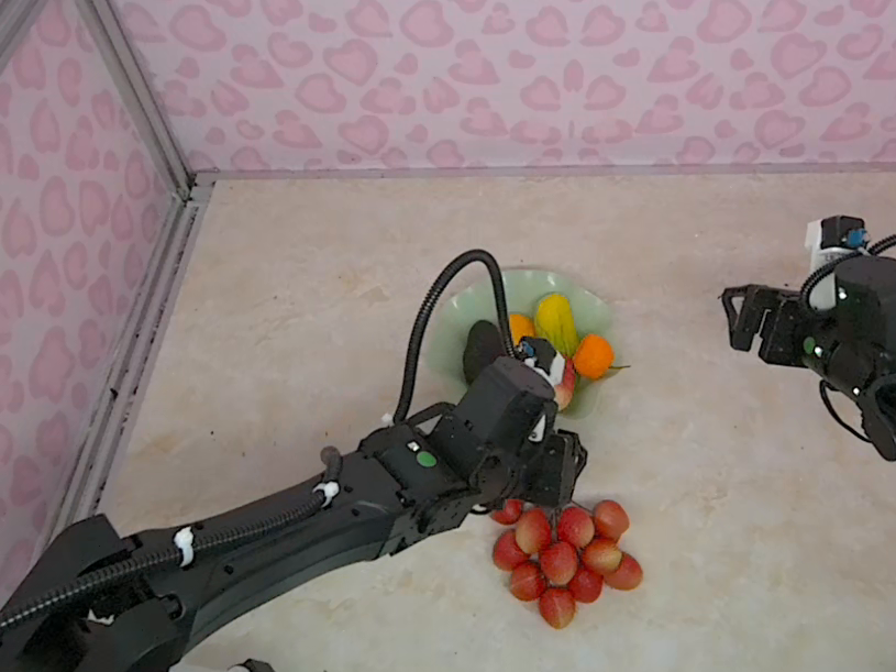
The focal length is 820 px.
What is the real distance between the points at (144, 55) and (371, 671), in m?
0.821
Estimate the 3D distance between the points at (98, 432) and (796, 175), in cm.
101.7
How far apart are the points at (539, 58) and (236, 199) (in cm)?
48.9
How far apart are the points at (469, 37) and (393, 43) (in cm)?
10.5
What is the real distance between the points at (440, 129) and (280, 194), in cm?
25.6
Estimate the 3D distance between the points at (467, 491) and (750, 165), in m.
0.812
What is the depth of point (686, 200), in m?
1.207
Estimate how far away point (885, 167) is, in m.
1.256
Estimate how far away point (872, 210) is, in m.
1.214
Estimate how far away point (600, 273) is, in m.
1.119
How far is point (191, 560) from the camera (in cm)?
46.4
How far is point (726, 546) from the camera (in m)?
0.878
